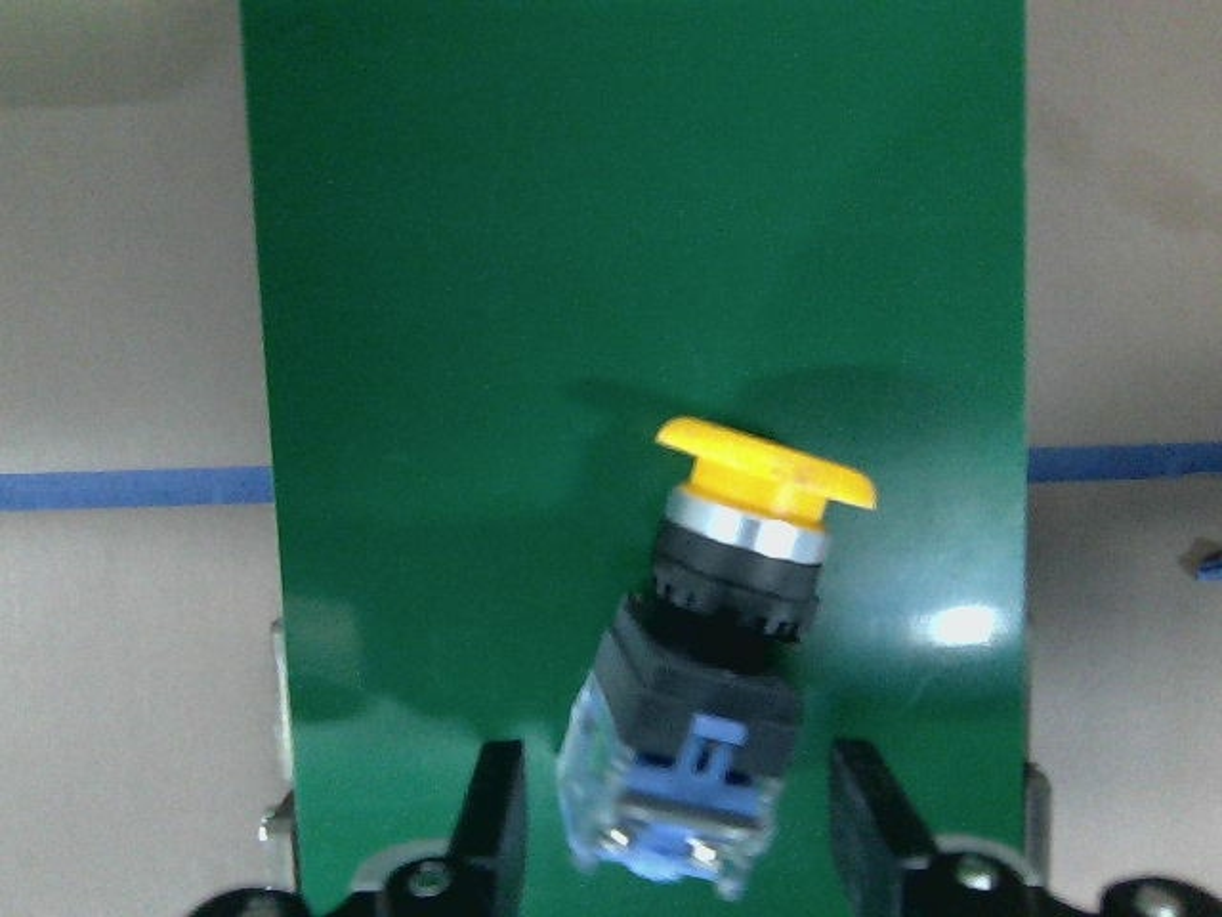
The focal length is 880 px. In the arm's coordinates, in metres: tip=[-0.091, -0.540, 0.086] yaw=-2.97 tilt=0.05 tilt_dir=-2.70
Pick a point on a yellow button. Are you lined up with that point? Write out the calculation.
Yellow button: pixel (718, 669)
Going straight down, the gripper lands at: (684, 779)
Offset right in the image ≈ 0.006 m
Offset up in the image ≈ 0.022 m
Image right, in the arm's axes = (cos(yaw), sin(yaw)) = (cos(-2.97), sin(-2.97)) = (-0.985, -0.171)
Image up, in the arm's axes = (-sin(yaw), cos(yaw)) = (0.171, -0.985)
Move = offset right * image right + offset up * image up = 0.006 * (-0.985, -0.171) + 0.022 * (0.171, -0.985) = (-0.002, -0.023) m
Goal = tip + move = (-0.091, -0.540) + (-0.002, -0.023) = (-0.093, -0.563) m
Distance to move = sqrt((-0.002)^2 + (-0.023)^2) = 0.023 m
Lined up (within 0.02 m)? 0.023 >= 0.02, so no
